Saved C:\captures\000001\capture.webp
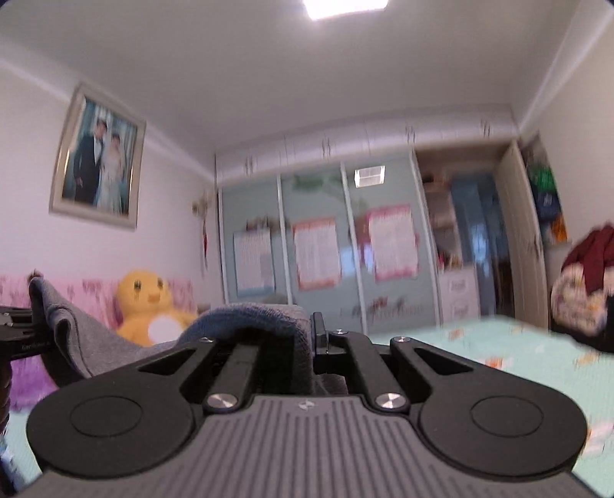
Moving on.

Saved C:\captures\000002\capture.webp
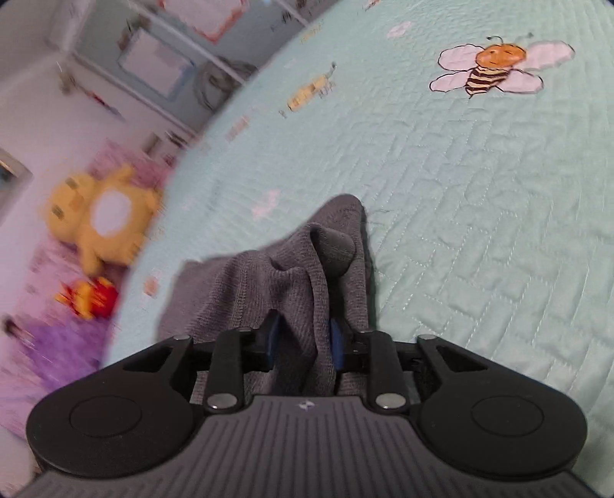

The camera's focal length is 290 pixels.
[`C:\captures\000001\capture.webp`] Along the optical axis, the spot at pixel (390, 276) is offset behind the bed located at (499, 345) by 1.51 m.
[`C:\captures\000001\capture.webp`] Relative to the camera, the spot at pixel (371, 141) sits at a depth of 2.60 m.
